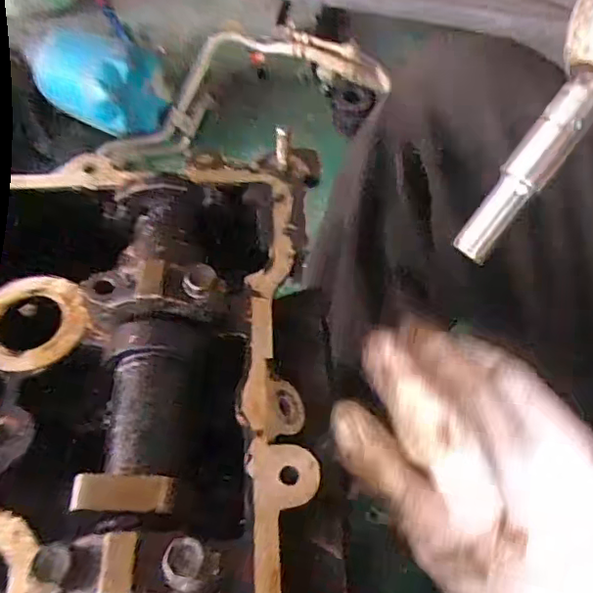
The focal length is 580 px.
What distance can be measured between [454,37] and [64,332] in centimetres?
100.7

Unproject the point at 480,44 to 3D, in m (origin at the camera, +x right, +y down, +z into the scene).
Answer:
(0.329, -0.450, 1.034)

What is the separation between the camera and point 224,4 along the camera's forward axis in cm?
112.3

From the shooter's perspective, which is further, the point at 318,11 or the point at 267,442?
the point at 318,11

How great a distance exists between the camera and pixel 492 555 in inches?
7.77

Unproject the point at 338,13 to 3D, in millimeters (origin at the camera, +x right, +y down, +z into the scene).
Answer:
(73, -496, 1014)

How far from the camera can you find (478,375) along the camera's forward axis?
234 mm

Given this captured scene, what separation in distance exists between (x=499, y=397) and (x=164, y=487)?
13.2 cm

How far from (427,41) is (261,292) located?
38.00 inches

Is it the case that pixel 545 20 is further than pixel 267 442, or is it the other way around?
pixel 545 20

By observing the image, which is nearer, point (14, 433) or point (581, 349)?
point (14, 433)

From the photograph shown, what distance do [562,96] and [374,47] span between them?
3.061 ft

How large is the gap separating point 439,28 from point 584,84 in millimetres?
873

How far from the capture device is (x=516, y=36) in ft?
3.208

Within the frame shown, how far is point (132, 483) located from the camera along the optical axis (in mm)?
162

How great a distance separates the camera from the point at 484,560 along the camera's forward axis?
0.649 feet

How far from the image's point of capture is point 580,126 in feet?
0.739

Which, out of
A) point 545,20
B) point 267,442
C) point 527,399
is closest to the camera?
point 267,442

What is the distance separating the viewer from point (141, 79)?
2.757ft

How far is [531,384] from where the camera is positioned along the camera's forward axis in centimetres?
23.5

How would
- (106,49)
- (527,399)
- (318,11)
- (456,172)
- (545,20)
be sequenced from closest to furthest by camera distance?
(527,399)
(456,172)
(106,49)
(545,20)
(318,11)

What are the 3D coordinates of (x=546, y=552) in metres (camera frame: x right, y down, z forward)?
(0.086, 0.088, 0.199)

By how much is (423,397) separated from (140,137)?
0.774 m
